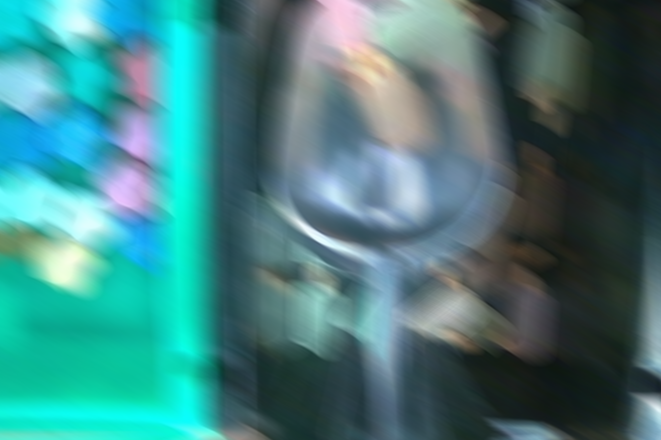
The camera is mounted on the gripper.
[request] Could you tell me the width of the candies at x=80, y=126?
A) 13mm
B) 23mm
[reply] B)
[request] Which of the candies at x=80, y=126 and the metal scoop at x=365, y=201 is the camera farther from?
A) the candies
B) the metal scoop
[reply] A)
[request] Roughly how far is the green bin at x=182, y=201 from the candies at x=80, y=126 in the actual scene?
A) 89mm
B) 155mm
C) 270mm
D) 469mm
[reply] A)
